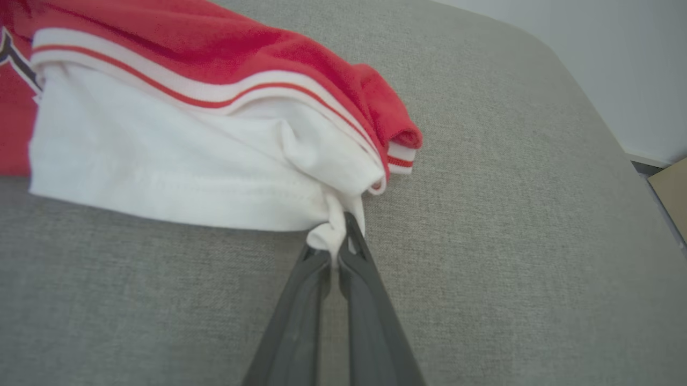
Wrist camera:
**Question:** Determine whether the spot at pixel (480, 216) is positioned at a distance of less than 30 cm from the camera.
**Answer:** yep

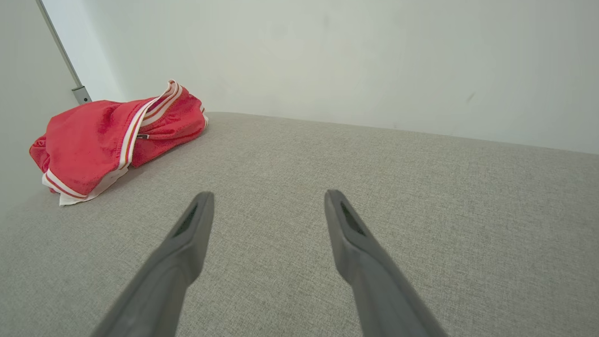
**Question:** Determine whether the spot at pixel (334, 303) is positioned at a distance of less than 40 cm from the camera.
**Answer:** yep

